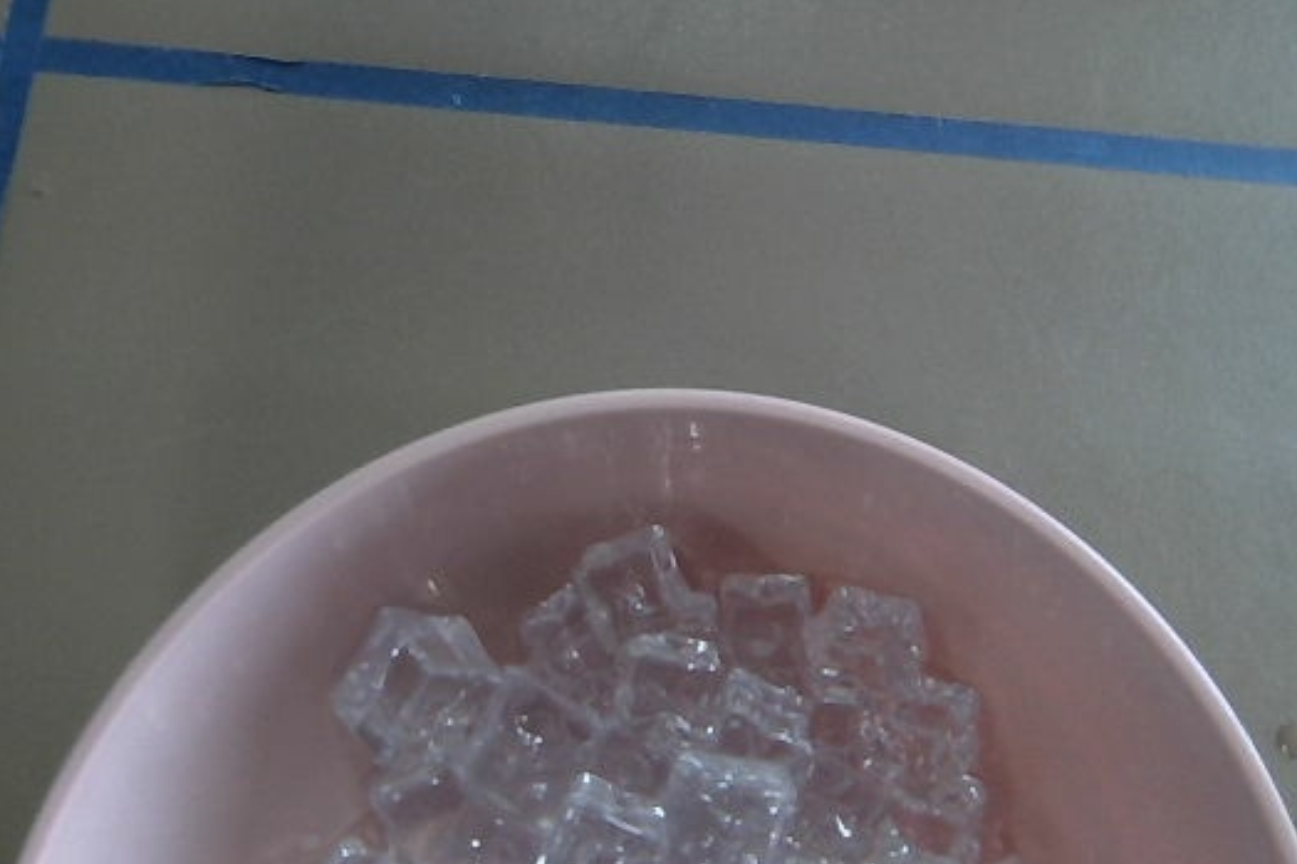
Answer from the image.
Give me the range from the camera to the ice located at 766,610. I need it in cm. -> 24.3 centimeters
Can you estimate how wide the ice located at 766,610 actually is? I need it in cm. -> 1.7 centimeters
